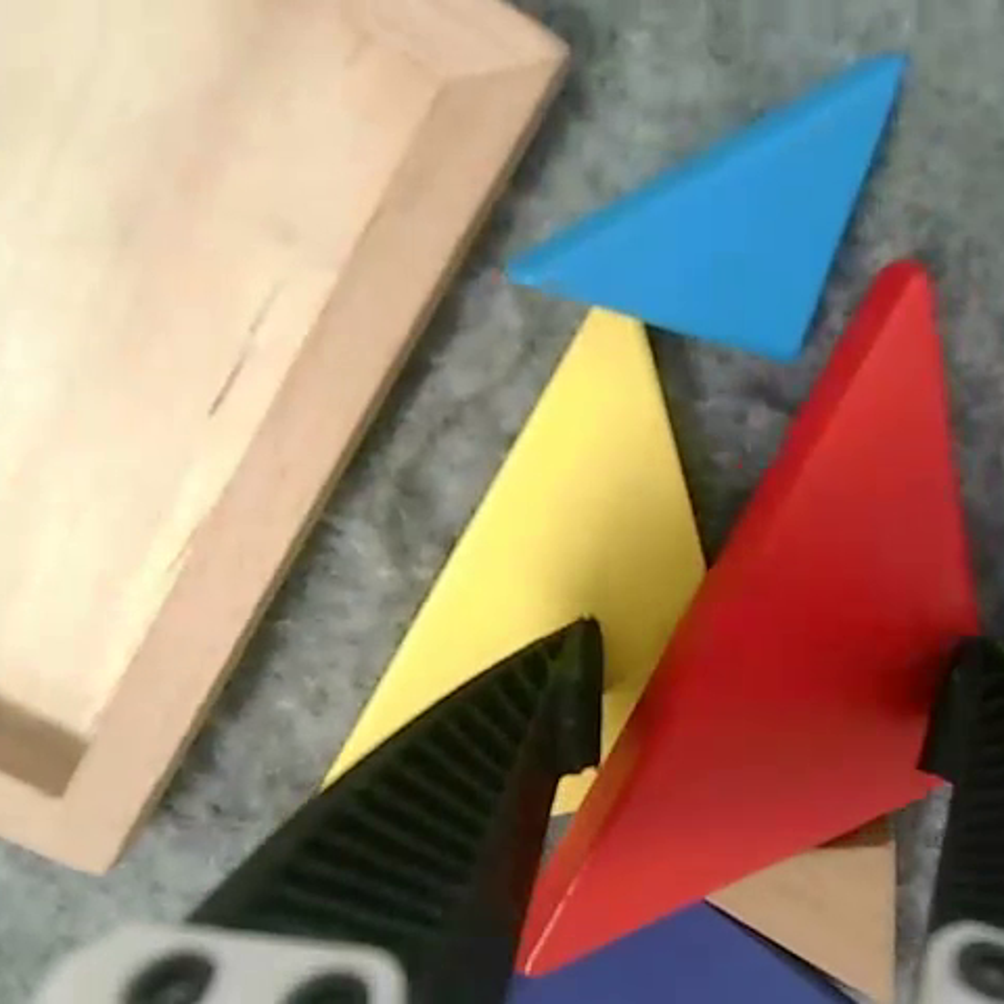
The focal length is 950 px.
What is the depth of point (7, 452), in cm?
11.9
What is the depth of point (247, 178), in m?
0.107
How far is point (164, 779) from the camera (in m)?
0.128
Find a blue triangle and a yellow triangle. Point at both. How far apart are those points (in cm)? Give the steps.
Blue triangle: at (735, 210), depth: about 10.3 cm
Yellow triangle: at (549, 588), depth: about 12.2 cm
Difference in the image plane: about 4.8 cm
Depth difference = 12.2 - 10.3 = 1.9 cm
Total distance = sqrt(difference in the image plane^2 + depth difference^2) = sqrt(4.8^2 + 1.9^2) = 5.2 cm
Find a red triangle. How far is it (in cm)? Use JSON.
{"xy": [802, 628], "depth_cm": 11.2}
